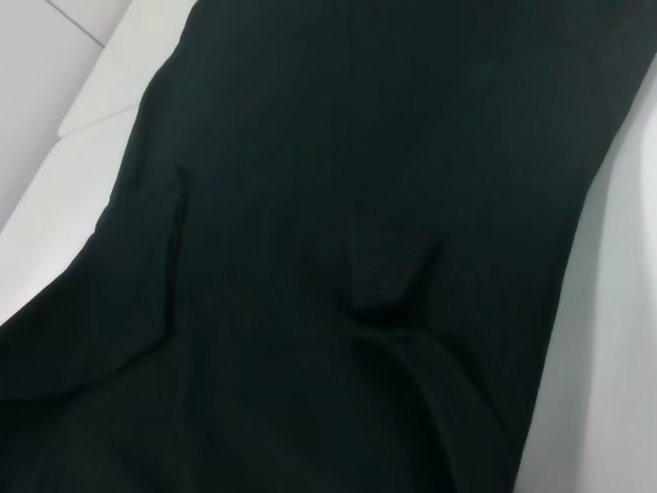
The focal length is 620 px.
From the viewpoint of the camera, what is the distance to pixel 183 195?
0.492 metres

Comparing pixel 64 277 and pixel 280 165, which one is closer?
pixel 280 165

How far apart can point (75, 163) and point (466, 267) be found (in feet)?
1.943

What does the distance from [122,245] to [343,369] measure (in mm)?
292

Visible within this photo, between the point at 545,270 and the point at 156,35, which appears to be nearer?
the point at 545,270

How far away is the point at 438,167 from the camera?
325 millimetres

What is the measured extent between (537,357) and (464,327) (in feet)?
0.107

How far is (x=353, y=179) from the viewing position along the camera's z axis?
0.366 meters

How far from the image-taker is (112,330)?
0.455 metres

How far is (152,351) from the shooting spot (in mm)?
408

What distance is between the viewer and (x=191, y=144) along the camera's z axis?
53.8 cm

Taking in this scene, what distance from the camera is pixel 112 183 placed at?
2.054 ft

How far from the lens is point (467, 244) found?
0.289 metres

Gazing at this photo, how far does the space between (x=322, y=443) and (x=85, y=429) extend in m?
0.200

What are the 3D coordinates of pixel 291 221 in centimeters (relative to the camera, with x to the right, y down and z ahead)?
(-2.7, -1.7, 38.2)

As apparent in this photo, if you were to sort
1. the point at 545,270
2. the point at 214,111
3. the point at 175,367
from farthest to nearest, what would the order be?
the point at 214,111 → the point at 175,367 → the point at 545,270

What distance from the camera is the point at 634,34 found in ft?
0.941

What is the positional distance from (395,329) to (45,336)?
0.335 metres

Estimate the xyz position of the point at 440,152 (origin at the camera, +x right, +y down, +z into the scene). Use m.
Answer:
(0.057, -0.051, 0.331)

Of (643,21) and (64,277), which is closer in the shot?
(643,21)

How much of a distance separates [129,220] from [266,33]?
20.3cm

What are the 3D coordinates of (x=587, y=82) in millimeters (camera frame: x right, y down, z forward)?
(118, -77, 292)

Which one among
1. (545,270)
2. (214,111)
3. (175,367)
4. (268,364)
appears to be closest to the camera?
(545,270)
